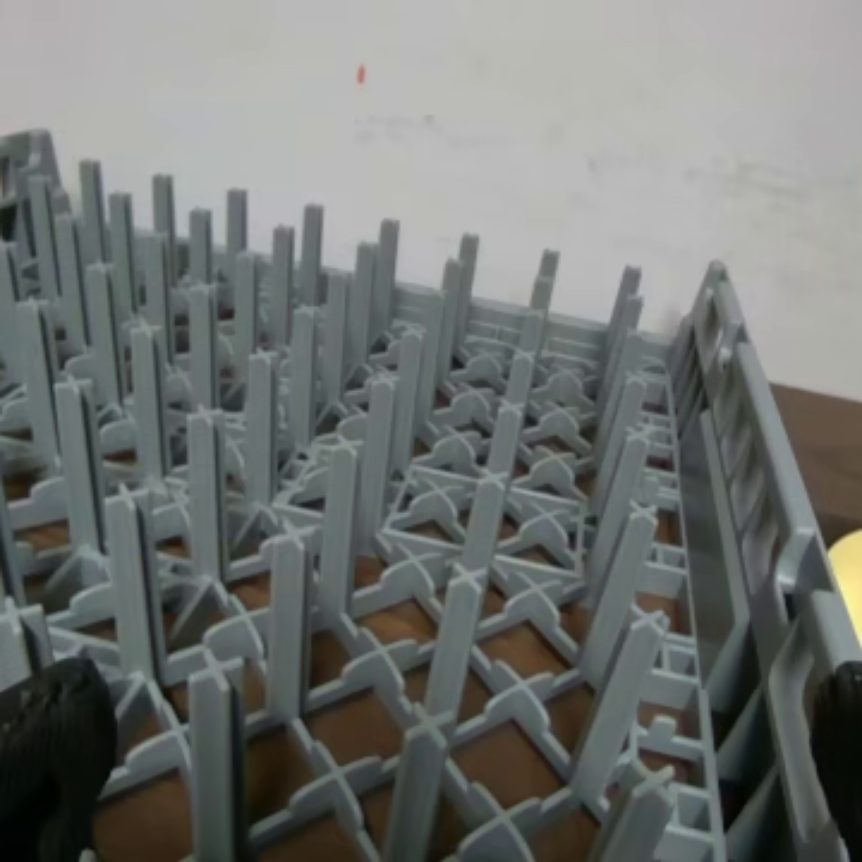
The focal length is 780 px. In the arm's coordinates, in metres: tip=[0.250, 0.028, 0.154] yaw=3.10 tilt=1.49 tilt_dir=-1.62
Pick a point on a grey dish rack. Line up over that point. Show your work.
Grey dish rack: at (271, 417)
Going straight down, the gripper lands: below the picture
Error right in the picture ≈ -0.066 m
Error up in the picture ≈ 0.236 m
Picture right, in the arm's axes = (cos(yaw), sin(yaw)) = (cos(3.10), sin(3.10)) = (-0.999, 0.042)
Picture up, in the arm's axes = (-sin(yaw), cos(yaw)) = (-0.042, -0.999)
Move = error right × picture right + error up × picture up = -0.066 × (-0.999, 0.042) + 0.236 × (-0.042, -0.999) = (0.056, -0.239) m
New position = tip + move = (0.250, 0.028) + (0.056, -0.239) = (0.306, -0.211) m
Distance to move = √(0.056² + (-0.239)²) = 0.245 m
Lined up already (within 0.02 m)? 0.245 ≥ 0.02, so no
